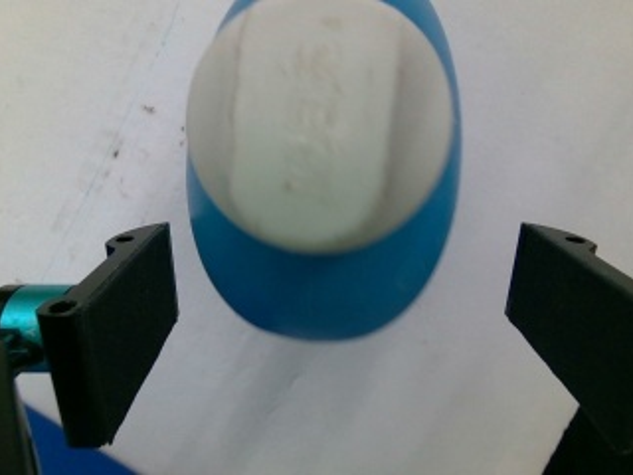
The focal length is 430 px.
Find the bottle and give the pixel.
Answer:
[321, 297]

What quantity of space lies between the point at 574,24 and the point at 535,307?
21.4cm

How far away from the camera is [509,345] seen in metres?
0.237

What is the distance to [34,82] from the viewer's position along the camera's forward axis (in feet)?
0.813

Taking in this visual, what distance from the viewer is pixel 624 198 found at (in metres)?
0.237

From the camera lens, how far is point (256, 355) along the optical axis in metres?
0.241

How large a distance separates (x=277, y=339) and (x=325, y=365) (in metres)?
0.030

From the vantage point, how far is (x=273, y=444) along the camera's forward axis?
240mm

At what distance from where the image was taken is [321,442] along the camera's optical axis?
240mm

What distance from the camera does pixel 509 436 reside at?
23.7 centimetres

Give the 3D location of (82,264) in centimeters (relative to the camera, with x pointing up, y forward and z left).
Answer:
(-1.6, 24.5, 13.7)

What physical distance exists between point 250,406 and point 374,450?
7.3cm

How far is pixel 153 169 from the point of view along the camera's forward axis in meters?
0.245

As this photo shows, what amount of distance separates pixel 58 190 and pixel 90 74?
0.071 metres

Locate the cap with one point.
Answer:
(321, 127)

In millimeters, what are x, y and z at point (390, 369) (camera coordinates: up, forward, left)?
(-73, 239, -41)
